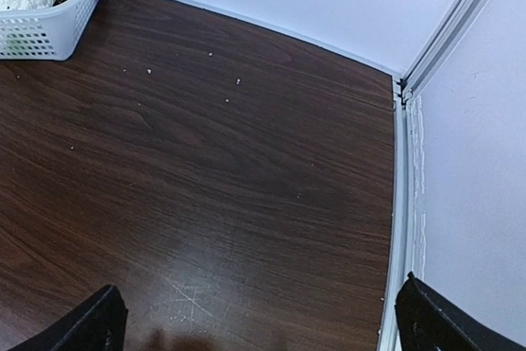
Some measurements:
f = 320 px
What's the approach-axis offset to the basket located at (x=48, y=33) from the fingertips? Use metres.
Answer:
The remaining forward travel before the fingers are even with the basket located at (x=48, y=33) is 0.258 metres.
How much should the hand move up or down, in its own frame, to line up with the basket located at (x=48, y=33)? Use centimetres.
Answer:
For the arm to point straight at the basket located at (x=48, y=33), its up/down shift in the gripper's own frame is 7.1 centimetres up.
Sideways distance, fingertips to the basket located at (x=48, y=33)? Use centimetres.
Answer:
The left/right displacement of the basket located at (x=48, y=33) relative to the tool tip is 24.2 centimetres left.
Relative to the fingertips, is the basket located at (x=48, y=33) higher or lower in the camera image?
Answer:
The basket located at (x=48, y=33) is higher in the camera image.
